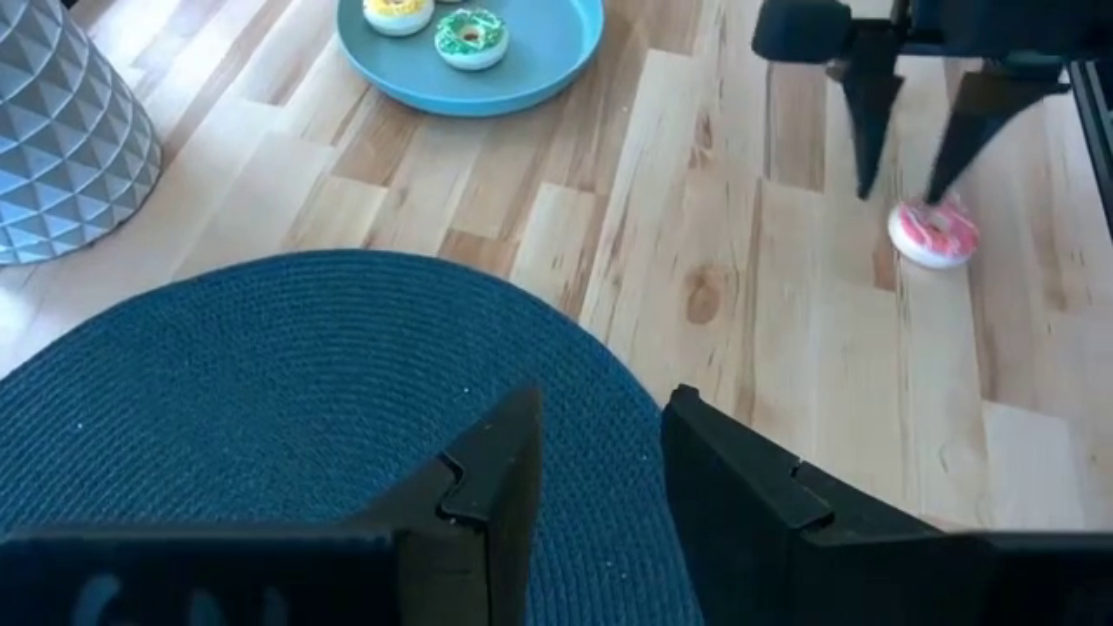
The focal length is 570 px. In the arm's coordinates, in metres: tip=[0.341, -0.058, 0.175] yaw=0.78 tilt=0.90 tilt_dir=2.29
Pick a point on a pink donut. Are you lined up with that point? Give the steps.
Pink donut: pixel (933, 232)
Where the gripper would land if it went straight down: (555, 558)
Error right in the image ≈ 0.225 m
Error up in the image ≈ 0.180 m
Image right, in the arm's axes = (cos(yaw), sin(yaw)) = (cos(0.78), sin(0.78)) = (0.711, 0.703)
Image up, in the arm's axes = (-sin(yaw), cos(yaw)) = (-0.703, 0.711)
Move = error right · image right + error up · image up = 0.225 · (0.711, 0.703) + 0.180 · (-0.703, 0.711) = (0.033, 0.286) m
Goal = tip + move = (0.341, -0.058) + (0.033, 0.286) = (0.374, 0.228) m
Length of the move = √(0.033² + 0.286²) = 0.288 m
Lined up (within 0.02 m)? 0.288 ≥ 0.02, so no
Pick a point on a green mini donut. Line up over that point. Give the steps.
Green mini donut: pixel (473, 35)
Where the gripper would land if it went straight down: (555, 558)
Error right in the image ≈ -0.062 m
Error up in the image ≈ 0.333 m
Image right, in the arm's axes = (cos(yaw), sin(yaw)) = (cos(0.78), sin(0.78)) = (0.711, 0.703)
Image up, in the arm's axes = (-sin(yaw), cos(yaw)) = (-0.703, 0.711)
Move = error right · image right + error up · image up = -0.062 · (0.711, 0.703) + 0.333 · (-0.703, 0.711) = (-0.278, 0.193) m
Goal = tip + move = (0.341, -0.058) + (-0.278, 0.193) = (0.063, 0.135) m
Length of the move = √((-0.278)² + 0.193²) = 0.338 m
Lined up before the move (within 0.02 m)? 0.338 ≥ 0.02, so no
